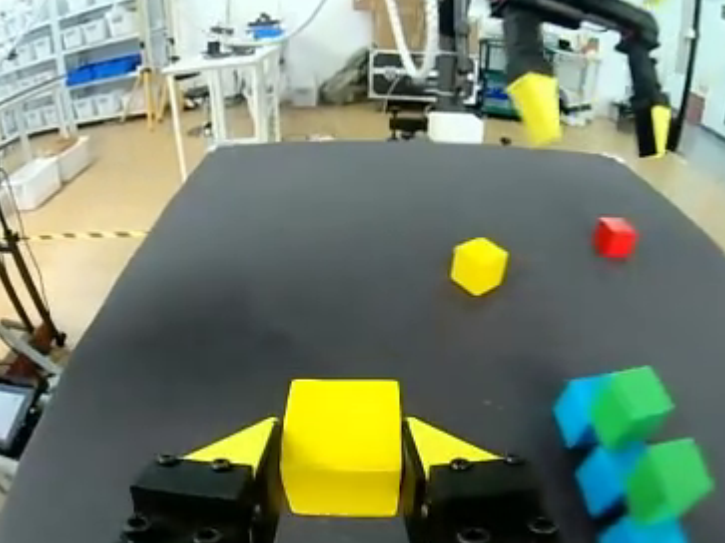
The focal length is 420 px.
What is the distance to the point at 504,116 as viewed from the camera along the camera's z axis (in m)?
3.72

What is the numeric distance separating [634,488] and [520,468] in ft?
0.42

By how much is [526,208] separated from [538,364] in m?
0.24

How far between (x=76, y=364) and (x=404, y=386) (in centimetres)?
22.9

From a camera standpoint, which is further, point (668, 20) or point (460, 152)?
point (668, 20)

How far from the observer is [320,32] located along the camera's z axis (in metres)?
3.63

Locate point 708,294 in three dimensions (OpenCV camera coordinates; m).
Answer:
(0.350, 0.023, 0.322)

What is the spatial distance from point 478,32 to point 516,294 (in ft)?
13.21

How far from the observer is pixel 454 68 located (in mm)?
2273

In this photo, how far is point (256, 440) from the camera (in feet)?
0.30

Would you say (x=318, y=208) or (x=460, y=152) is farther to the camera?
(x=460, y=152)

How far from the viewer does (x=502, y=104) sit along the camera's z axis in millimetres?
3658

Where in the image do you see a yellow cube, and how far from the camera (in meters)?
(340,442), 0.101 meters

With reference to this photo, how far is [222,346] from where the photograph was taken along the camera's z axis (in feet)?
0.89

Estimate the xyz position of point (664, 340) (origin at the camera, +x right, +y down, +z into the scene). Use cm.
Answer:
(24.3, 5.6, 27.5)

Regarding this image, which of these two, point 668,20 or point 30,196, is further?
point 668,20

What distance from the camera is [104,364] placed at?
249 mm

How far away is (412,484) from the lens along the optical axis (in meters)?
0.09
